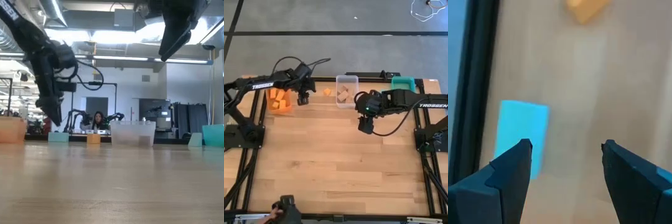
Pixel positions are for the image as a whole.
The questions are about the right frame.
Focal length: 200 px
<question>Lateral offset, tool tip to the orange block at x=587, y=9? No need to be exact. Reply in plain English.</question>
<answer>2 cm right to line up with the orange block at x=587, y=9.</answer>
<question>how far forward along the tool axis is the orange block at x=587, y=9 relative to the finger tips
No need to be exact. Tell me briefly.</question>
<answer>Estimated 8 cm.</answer>
